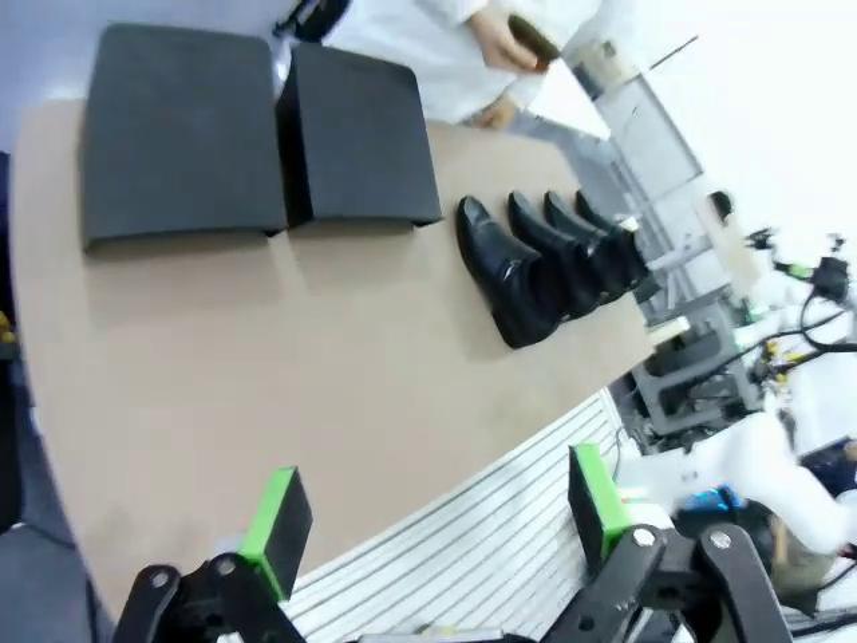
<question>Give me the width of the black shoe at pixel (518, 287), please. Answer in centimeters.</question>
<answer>10</answer>
